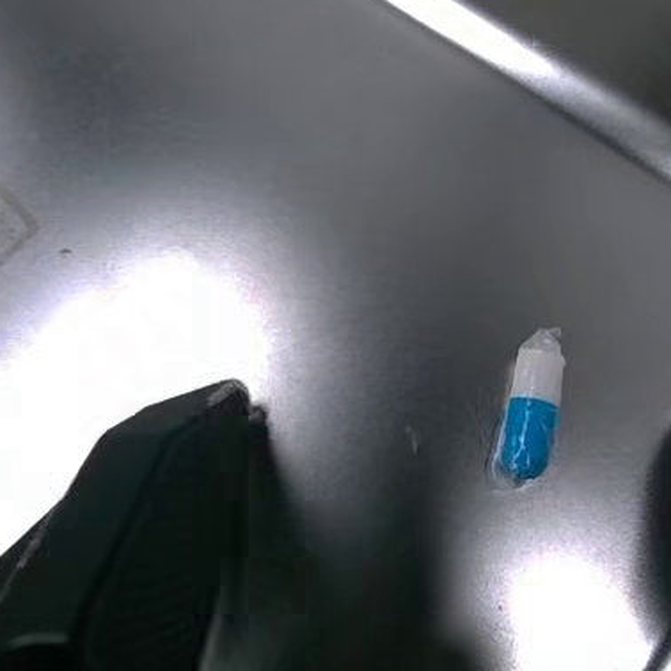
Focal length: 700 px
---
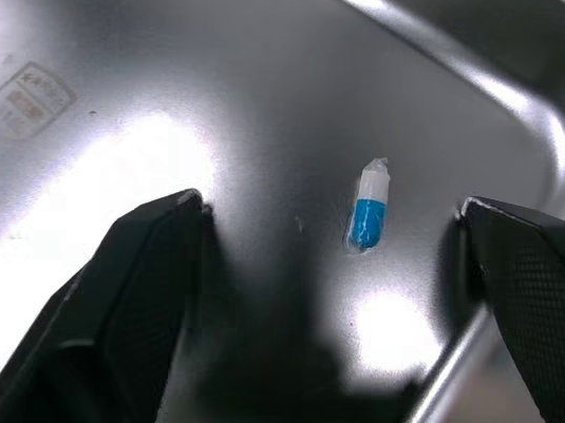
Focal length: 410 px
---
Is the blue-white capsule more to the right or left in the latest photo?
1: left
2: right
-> 2
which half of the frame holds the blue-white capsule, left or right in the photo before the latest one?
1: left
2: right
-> 2
